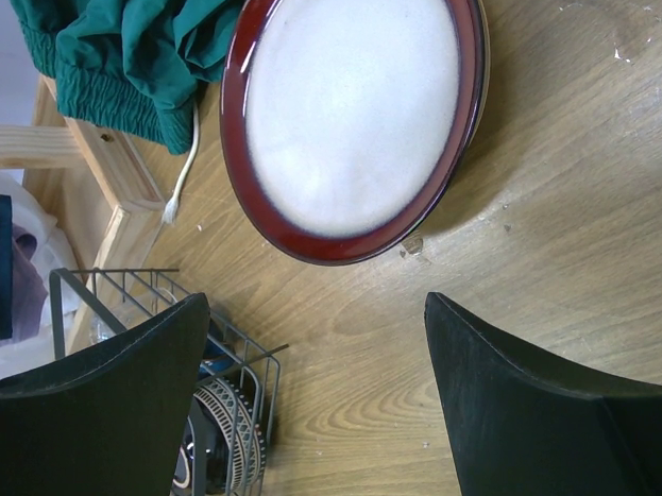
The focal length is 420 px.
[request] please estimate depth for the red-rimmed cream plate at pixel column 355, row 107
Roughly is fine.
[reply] I'd say 0.23 meters.
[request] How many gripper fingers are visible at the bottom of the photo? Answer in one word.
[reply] Two
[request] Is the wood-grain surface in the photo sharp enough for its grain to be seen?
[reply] Yes, the grain is visible
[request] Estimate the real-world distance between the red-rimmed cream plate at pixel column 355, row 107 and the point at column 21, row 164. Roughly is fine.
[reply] I'd say 0.37 meters.
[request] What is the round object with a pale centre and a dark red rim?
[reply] A plate
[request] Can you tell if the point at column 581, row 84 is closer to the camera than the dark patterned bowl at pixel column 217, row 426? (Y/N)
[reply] Y.
